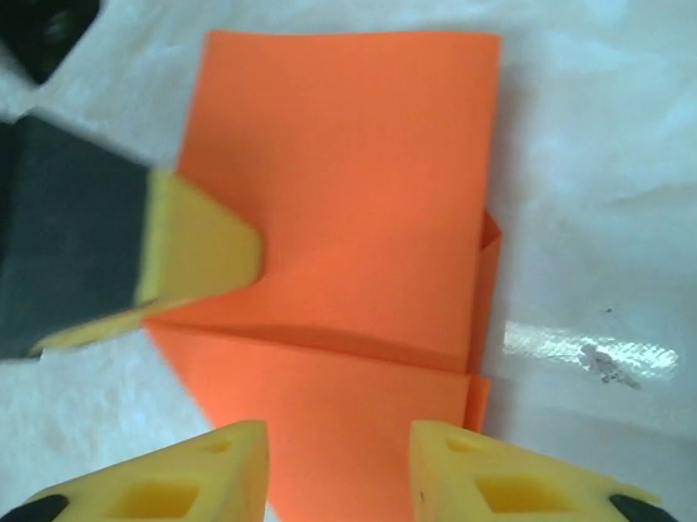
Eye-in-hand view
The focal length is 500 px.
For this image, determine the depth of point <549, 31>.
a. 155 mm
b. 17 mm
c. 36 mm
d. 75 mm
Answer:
a
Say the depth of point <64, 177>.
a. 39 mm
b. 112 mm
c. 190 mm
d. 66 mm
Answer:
b
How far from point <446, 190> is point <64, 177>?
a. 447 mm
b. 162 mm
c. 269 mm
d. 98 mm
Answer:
d
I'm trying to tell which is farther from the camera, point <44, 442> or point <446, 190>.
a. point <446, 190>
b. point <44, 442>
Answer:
b
